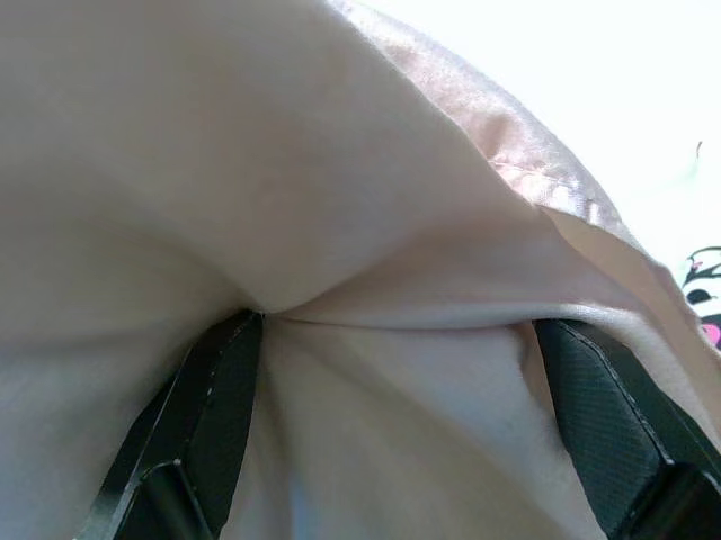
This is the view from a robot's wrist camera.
- distance from camera to the pillow at (339, 225)? Use a full sentence.
- Seen from the camera, the pillow at (339, 225) lies at a depth of 0.084 m.
- closest to cam between the spot at pixel (522, 181) and the spot at pixel (197, 398)? Use a full sentence.
- Out of the spot at pixel (522, 181) and the spot at pixel (197, 398), closest to the camera is the spot at pixel (197, 398).
- Please report the distance between the lens and the spot at pixel (675, 473). Use a full sentence.
- The distance from the camera to the spot at pixel (675, 473) is 0.064 m.
- What's the camera depth reading for the spot at pixel (269, 276)? Use a full sentence.
- The spot at pixel (269, 276) lies at roughly 0.088 m from the camera.
- 0.04 m — is the spot at pixel (402, 198) closer than that to the camera? Yes or no?
- No
- Range to the spot at pixel (32, 279)? Use a full sentence.
- Along the camera's viewing axis, the spot at pixel (32, 279) is 0.071 m out.
- Estimate the distance from the camera to the spot at pixel (79, 376). Use a full sentence.
- The spot at pixel (79, 376) appears at a camera distance of 0.072 m.
